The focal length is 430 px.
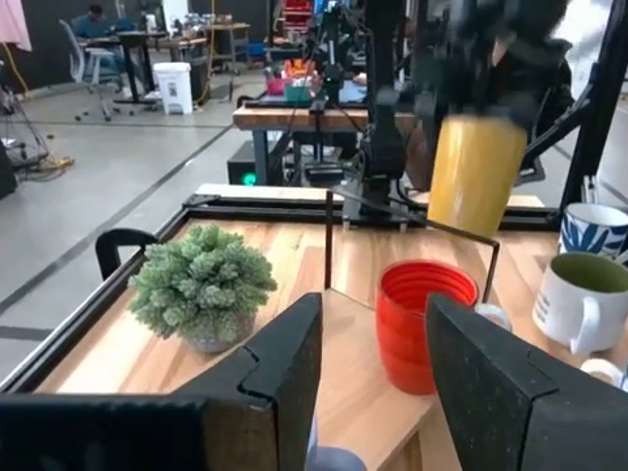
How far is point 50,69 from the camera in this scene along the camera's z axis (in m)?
5.758

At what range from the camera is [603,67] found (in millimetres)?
616

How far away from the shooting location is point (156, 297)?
0.442m

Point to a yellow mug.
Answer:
(474, 170)

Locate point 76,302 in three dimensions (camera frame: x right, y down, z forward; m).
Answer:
(-1.181, 0.337, 2.179)

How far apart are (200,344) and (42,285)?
2287mm

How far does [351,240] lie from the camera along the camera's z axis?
757 mm

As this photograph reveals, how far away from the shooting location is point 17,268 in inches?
99.00

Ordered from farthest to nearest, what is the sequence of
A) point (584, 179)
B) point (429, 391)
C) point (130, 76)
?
point (130, 76) > point (584, 179) > point (429, 391)

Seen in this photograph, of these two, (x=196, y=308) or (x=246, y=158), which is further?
(x=246, y=158)

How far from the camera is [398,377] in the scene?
38.1 cm

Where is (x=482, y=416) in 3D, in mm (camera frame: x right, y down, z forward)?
(30, 32, 73)

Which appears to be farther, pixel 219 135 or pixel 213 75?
pixel 213 75

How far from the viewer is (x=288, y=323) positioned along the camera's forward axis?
0.279 feet

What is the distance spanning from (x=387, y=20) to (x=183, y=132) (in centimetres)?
495.9

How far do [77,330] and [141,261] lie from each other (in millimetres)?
168

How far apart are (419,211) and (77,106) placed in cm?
653.8

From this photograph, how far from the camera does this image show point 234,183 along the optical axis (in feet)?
8.039
